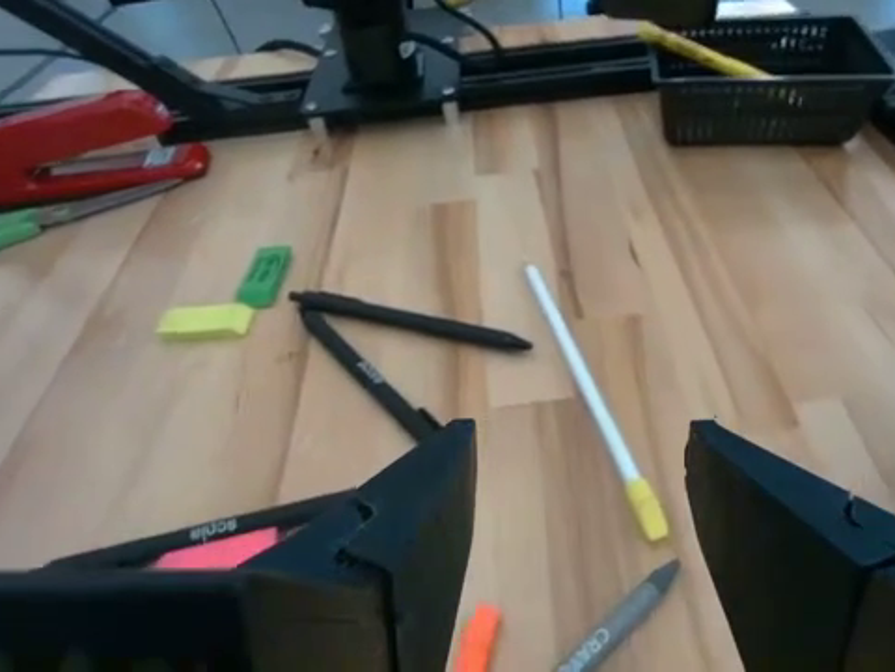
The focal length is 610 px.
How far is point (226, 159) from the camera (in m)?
0.473
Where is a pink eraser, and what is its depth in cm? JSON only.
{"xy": [222, 553], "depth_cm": 23.6}
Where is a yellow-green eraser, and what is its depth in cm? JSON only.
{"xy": [192, 323], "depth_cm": 33.2}
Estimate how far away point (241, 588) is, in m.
0.035
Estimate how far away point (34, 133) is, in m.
0.419
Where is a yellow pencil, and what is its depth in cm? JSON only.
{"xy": [718, 56], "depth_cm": 44.4}
